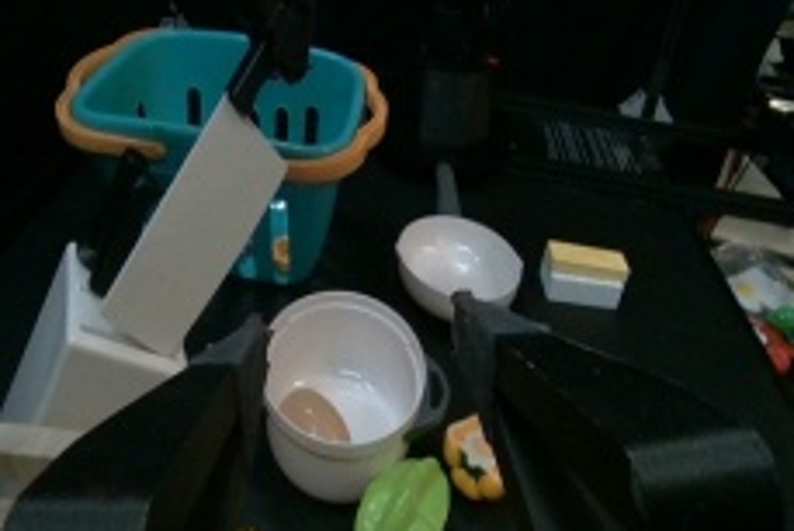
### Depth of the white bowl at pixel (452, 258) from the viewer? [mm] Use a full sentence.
The white bowl at pixel (452, 258) is at a depth of 579 mm.

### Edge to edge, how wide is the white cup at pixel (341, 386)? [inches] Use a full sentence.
Measured across, the white cup at pixel (341, 386) comes to 5 in.

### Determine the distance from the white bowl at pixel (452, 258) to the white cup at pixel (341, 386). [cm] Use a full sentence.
The distance separating the white bowl at pixel (452, 258) and the white cup at pixel (341, 386) is roughly 19 cm.

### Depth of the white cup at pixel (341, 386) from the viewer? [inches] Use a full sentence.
In this image, the depth of the white cup at pixel (341, 386) is roughly 18 in.

